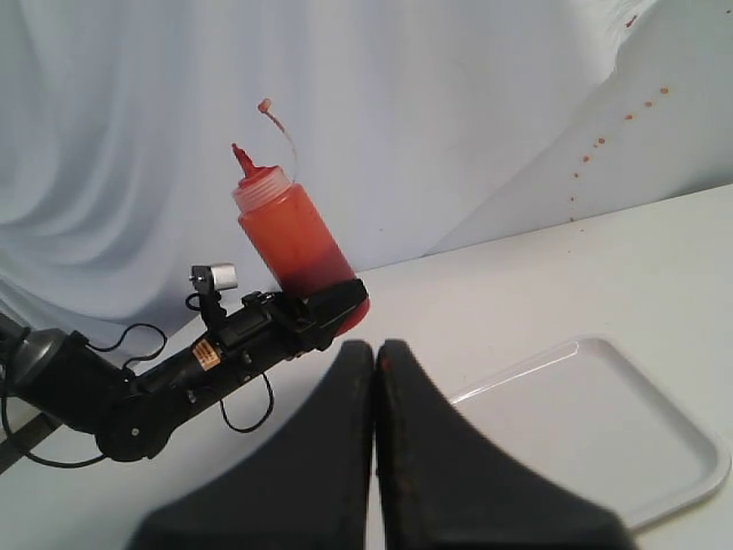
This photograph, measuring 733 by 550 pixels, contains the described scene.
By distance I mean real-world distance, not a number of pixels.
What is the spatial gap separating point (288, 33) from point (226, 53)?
114 millimetres

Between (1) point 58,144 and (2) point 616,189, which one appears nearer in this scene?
(2) point 616,189

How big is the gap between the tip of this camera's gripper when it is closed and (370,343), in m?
0.611

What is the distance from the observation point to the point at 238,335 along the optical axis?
0.500 m

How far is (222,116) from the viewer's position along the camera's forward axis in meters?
0.930

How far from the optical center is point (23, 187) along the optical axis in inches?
44.74

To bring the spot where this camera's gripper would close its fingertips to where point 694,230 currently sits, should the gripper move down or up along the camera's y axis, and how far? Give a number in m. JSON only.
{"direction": "up", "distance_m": 0.055}

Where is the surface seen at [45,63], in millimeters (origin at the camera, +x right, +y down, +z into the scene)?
(-538, -313, 953)

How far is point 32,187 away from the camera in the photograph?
1.126 meters

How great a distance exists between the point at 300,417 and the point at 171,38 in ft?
3.002

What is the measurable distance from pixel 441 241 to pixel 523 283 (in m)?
0.240

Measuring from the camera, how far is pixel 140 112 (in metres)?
0.987

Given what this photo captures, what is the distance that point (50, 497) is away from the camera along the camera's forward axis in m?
0.761

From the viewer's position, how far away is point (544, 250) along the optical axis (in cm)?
73.3

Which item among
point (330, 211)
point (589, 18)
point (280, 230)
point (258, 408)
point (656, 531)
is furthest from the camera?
point (330, 211)

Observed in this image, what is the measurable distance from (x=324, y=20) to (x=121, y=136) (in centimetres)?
47.6

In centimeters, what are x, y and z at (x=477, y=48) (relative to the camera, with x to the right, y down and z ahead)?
(13.5, -24.7, 69.5)

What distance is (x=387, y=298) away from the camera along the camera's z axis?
839 millimetres

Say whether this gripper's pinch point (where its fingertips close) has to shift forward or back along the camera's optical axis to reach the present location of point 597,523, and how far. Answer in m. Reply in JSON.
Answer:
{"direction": "back", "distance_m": 0.066}

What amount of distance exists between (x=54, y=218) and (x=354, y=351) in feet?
4.085

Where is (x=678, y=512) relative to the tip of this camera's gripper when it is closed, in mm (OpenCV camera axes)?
(178, 117, 207)

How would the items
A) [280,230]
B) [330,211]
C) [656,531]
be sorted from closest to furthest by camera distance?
[656,531] < [280,230] < [330,211]

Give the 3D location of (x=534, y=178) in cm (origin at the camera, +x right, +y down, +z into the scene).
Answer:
(22.7, -9.8, 76.5)

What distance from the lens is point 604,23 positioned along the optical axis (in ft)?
1.869

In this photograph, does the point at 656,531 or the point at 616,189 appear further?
the point at 616,189

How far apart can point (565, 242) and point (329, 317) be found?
385 mm
